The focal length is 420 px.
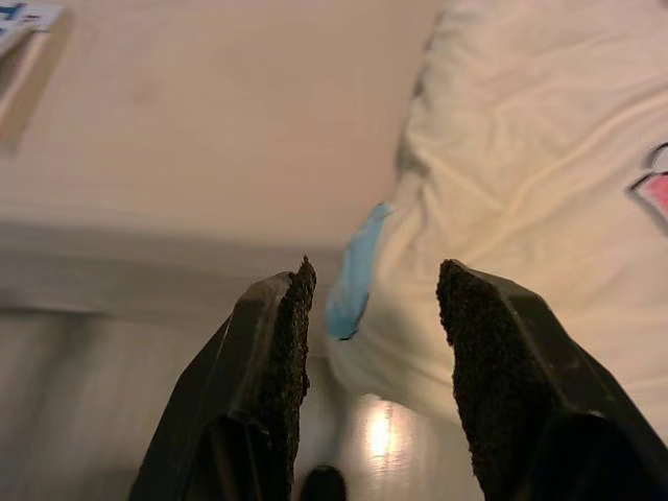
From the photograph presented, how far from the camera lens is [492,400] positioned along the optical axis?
7.7cm

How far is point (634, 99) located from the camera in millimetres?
321

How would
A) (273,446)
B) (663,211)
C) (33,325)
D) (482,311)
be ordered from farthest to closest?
(33,325) → (663,211) → (482,311) → (273,446)

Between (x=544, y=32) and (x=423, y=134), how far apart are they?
0.143 meters

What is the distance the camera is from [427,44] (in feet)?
1.145

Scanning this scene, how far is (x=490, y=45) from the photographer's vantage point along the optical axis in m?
0.345

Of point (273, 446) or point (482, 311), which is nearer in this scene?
point (273, 446)

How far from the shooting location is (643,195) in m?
0.285

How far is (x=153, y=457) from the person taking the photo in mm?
59

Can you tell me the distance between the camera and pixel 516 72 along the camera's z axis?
0.335 meters

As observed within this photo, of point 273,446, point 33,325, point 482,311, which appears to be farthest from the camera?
point 33,325

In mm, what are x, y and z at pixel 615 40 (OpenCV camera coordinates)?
(227, -167, 339)

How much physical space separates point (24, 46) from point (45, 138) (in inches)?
3.38

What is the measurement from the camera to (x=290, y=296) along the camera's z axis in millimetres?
85

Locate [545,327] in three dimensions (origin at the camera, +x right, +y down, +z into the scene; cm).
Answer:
(3.6, 1.3, 7.1)

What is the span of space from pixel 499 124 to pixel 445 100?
0.152 feet

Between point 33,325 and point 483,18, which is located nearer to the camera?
point 483,18

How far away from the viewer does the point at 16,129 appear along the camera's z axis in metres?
0.335

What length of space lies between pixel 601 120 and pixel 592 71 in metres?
0.045

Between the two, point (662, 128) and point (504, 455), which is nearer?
point (504, 455)

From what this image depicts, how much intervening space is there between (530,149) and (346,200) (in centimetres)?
13.7

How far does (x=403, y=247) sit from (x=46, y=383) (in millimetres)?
887

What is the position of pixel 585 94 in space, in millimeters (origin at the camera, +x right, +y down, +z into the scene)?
(195, -119, 325)
